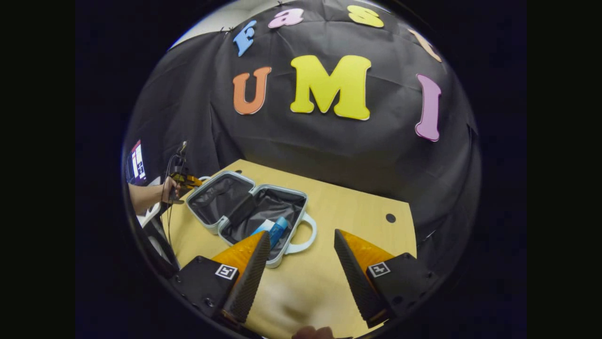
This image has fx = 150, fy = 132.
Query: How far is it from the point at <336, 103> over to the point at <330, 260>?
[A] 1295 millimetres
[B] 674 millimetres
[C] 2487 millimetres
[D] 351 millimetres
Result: B
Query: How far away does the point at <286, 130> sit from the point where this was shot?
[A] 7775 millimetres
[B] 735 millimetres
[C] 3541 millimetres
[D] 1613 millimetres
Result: B
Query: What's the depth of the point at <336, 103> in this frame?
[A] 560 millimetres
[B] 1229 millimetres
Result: A
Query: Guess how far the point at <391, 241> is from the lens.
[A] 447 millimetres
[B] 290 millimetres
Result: A
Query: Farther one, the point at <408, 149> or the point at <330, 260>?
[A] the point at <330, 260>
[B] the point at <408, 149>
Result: B
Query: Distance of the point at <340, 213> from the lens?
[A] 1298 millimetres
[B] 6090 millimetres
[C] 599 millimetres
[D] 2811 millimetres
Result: C
